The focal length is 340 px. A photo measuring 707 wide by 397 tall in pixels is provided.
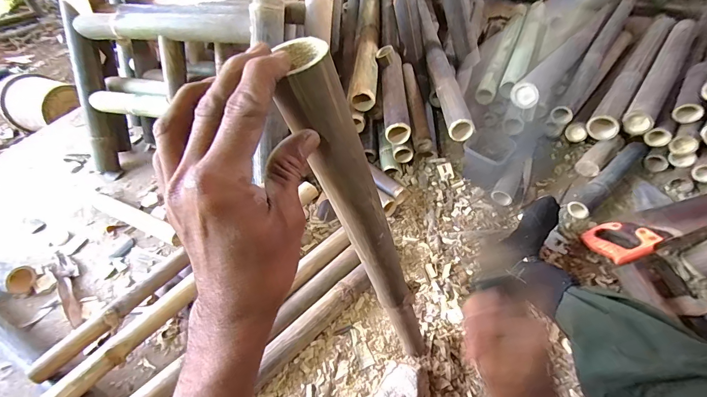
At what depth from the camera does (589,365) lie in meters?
0.500

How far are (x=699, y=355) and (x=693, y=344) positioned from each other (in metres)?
0.017

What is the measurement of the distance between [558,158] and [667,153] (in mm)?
240

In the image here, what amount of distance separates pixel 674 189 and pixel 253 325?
3.679 ft

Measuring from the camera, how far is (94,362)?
647mm

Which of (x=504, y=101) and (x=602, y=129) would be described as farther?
(x=504, y=101)

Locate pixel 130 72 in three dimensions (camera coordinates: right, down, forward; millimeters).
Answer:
(-784, -445, 1200)

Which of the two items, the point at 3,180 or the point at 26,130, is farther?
the point at 26,130

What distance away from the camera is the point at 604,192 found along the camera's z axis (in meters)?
0.856

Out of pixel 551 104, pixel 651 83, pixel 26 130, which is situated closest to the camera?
pixel 651 83

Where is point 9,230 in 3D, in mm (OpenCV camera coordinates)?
(-1027, 95, 1019)

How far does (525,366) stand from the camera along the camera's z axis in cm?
26.6

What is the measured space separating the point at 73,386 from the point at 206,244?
686 millimetres

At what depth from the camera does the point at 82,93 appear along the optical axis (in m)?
1.047

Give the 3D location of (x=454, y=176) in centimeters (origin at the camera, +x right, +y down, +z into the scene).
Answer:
(28.3, -6.2, 95.9)

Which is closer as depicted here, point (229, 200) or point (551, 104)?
point (229, 200)

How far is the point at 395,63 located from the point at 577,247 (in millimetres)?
737

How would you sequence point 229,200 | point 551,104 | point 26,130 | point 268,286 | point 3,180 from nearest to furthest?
point 229,200 → point 268,286 → point 551,104 → point 3,180 → point 26,130

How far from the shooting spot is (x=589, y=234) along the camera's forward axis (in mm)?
813

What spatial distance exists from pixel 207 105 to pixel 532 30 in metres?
1.392

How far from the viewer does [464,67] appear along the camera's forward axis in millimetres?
1135

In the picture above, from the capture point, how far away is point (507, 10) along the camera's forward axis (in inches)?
67.34

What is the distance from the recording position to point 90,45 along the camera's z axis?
3.293ft
